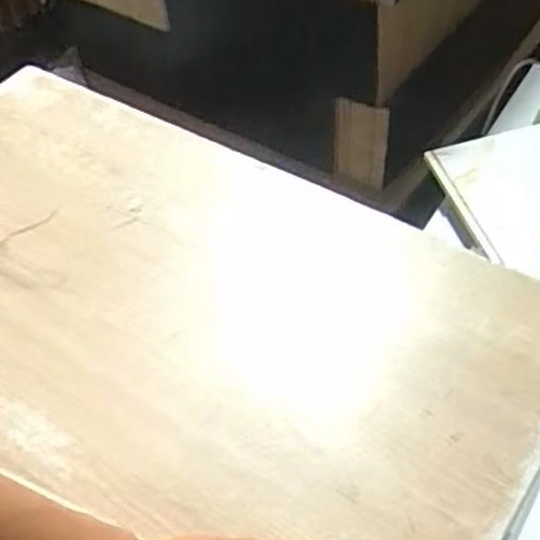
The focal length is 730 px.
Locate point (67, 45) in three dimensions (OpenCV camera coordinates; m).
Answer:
(-0.558, -0.614, 2.113)

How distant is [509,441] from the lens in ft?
1.598

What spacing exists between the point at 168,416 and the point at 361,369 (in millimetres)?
148

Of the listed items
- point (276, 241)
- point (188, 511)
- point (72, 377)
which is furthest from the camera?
point (276, 241)

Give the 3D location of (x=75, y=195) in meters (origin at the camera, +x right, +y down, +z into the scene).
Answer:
(-0.180, -0.068, 0.700)

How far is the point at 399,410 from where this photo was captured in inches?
20.32

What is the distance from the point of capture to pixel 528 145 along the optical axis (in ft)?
4.556

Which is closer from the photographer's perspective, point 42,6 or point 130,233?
point 130,233

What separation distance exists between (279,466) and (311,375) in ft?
0.263

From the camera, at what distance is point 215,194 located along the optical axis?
2.216 feet

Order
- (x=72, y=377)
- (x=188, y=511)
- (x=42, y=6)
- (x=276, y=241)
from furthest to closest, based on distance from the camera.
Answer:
(x=42, y=6) > (x=276, y=241) > (x=72, y=377) > (x=188, y=511)

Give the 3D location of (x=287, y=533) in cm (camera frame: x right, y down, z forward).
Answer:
(1.1, 17.1, 46.7)

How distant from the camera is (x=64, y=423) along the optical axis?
53.9 centimetres

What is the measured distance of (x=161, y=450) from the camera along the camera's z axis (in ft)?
1.695

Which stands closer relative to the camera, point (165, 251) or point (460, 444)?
point (460, 444)

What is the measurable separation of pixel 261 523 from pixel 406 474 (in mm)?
101

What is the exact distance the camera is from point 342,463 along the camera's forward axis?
49.3 centimetres

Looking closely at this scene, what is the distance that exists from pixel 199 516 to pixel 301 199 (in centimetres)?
29.6

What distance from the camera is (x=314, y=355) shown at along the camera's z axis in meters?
0.560

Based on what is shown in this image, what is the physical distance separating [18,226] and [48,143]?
0.344 ft

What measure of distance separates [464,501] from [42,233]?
0.430 m

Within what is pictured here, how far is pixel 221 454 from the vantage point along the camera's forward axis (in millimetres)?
508
